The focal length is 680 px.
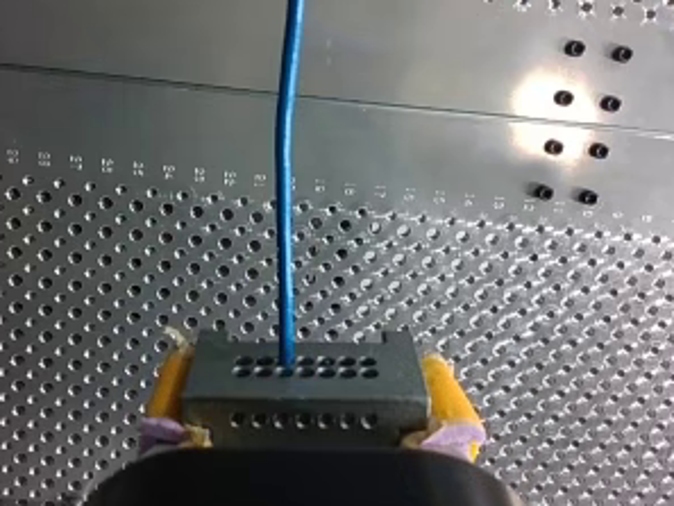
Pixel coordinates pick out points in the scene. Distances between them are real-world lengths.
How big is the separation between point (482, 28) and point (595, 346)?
0.770ft

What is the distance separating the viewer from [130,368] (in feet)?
1.584

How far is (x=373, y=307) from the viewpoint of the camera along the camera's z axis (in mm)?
478

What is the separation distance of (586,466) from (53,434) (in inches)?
15.73

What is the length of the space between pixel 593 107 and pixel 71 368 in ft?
1.292

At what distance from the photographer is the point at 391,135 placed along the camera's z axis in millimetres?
444

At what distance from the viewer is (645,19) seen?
0.435 metres

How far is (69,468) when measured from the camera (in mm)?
500

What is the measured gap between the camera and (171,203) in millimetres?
448

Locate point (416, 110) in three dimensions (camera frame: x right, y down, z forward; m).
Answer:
(0.050, -0.091, 0.441)

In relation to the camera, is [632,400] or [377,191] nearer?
[377,191]

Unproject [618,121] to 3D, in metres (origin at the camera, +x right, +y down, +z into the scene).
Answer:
(0.179, -0.084, 0.452)

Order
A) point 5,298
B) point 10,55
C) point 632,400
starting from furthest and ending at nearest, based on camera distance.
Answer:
point 632,400 → point 5,298 → point 10,55

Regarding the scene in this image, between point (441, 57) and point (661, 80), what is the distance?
0.140 m

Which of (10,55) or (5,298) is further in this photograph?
(5,298)

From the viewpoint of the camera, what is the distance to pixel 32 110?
42.5cm

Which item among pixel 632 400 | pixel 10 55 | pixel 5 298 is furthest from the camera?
pixel 632 400

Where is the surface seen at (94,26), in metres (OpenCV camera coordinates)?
(-0.148, -0.138, 0.414)

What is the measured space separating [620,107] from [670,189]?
0.067 metres

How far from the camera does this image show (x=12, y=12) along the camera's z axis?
1.341ft

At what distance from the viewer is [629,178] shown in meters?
0.463

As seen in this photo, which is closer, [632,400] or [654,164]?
[654,164]

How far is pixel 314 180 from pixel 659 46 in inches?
8.97
